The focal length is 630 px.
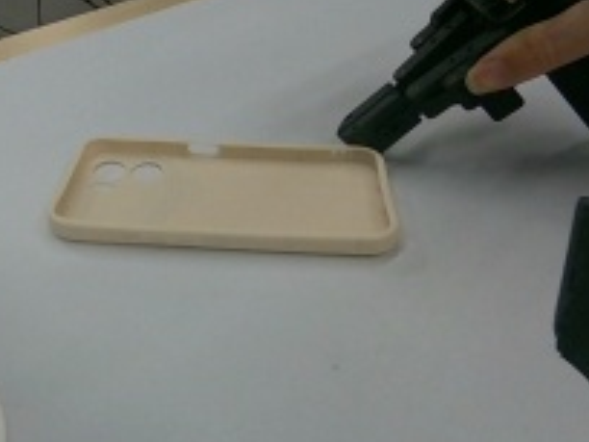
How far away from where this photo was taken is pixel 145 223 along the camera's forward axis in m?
0.307

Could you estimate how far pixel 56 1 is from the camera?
5.827 ft

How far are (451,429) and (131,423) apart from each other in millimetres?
111

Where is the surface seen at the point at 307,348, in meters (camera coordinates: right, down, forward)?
(0.004, 0.050, 0.254)

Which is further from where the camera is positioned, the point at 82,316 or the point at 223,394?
the point at 82,316

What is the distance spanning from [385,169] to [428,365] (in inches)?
5.04

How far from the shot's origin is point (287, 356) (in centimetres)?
25.0

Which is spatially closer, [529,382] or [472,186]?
[529,382]

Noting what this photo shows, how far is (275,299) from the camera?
27.5cm

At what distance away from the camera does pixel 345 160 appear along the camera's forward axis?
0.363 m

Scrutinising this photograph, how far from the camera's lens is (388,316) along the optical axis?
10.71 inches

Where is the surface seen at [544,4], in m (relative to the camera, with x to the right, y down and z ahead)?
(0.113, -0.100, 0.300)

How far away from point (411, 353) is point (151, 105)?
249 mm

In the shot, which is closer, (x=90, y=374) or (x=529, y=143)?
(x=90, y=374)

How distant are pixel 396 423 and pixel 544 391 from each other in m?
0.059

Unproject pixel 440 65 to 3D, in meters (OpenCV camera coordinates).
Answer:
(0.074, -0.081, 0.334)

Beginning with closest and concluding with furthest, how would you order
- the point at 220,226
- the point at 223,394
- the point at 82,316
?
the point at 223,394 → the point at 82,316 → the point at 220,226

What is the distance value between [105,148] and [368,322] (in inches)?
7.31

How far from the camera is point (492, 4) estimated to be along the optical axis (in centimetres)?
31.6

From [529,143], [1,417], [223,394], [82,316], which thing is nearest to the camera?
[1,417]

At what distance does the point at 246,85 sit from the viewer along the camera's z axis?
0.447m

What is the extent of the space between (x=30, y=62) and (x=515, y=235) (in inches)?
14.58

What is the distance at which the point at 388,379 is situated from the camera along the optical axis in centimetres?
24.6
